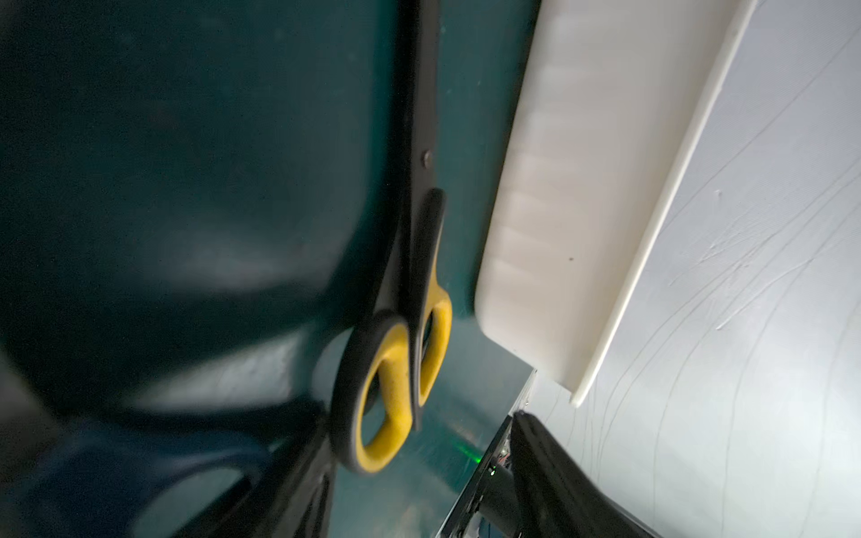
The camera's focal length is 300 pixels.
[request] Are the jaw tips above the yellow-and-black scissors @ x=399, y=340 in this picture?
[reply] No.
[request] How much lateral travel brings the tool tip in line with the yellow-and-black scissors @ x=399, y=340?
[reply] Measured sideways from the fingers, the position of the yellow-and-black scissors @ x=399, y=340 is 0.7 cm left.
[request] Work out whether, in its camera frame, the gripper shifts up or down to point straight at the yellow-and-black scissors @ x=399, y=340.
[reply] The gripper, to aim squarely at the yellow-and-black scissors @ x=399, y=340, must move in the image up.
